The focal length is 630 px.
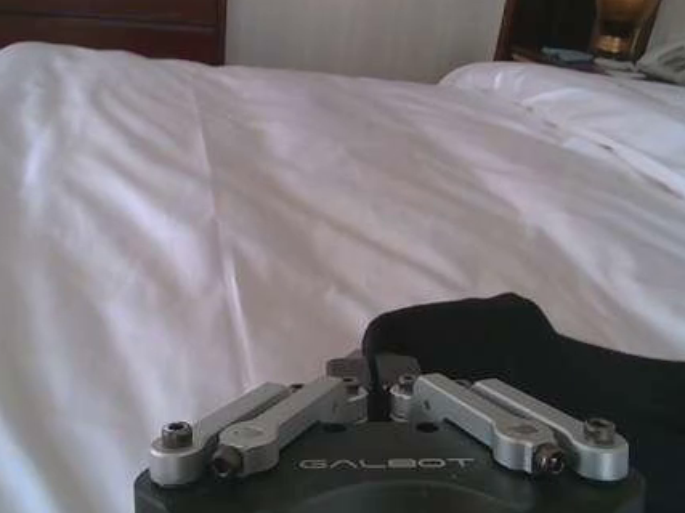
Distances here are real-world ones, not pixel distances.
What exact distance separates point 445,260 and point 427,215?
10.6cm

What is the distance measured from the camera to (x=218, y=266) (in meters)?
0.56

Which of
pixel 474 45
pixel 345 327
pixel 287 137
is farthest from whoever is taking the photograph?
pixel 474 45

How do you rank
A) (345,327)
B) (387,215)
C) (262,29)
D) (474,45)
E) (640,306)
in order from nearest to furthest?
1. (345,327)
2. (640,306)
3. (387,215)
4. (262,29)
5. (474,45)

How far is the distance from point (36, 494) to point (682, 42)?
2.34 m

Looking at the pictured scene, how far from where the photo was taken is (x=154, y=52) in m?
2.67

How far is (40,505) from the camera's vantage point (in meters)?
0.34

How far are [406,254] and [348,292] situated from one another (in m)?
0.10

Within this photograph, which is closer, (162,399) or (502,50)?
(162,399)

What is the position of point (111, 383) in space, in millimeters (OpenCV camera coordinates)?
(-154, 85, 423)

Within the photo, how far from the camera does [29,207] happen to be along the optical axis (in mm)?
642

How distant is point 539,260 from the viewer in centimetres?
67.0

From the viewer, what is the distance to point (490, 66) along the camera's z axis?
1.49 meters

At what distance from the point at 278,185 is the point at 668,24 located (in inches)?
86.40

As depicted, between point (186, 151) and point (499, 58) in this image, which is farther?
point (499, 58)

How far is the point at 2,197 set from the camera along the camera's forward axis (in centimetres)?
65.0

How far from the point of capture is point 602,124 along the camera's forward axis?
1.12 meters

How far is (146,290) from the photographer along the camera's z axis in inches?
20.59

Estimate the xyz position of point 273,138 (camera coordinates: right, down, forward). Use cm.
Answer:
(-10.0, -17.2, 91.0)

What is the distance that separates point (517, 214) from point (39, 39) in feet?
8.01

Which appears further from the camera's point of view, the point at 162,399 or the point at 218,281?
the point at 218,281

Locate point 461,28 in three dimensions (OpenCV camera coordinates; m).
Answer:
(0.662, -1.279, 3.461)

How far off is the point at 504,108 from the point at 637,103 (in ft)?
0.88
